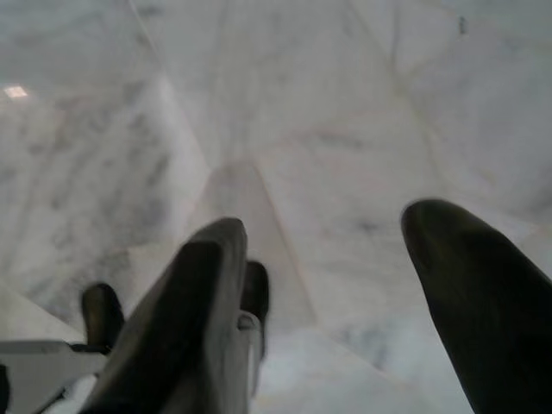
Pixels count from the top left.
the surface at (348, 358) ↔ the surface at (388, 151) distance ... 396mm
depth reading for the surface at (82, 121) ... 655mm
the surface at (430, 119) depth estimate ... 645mm
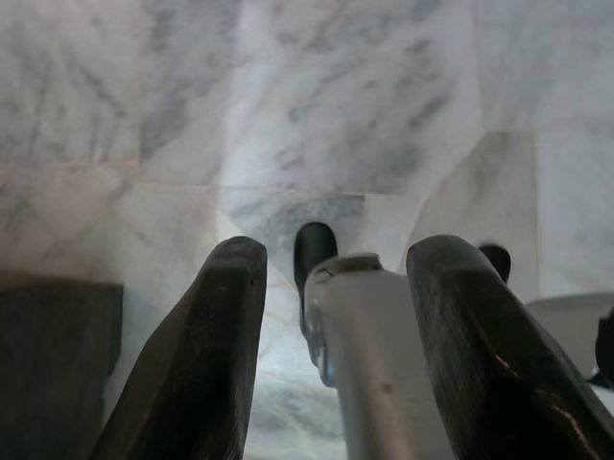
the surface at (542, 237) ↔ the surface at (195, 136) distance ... 600mm
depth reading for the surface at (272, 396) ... 652mm
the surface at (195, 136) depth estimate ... 618mm
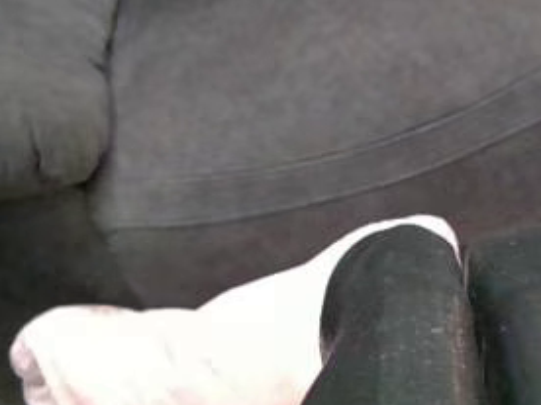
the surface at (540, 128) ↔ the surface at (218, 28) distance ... 318mm
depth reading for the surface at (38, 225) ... 692mm
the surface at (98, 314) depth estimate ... 714mm
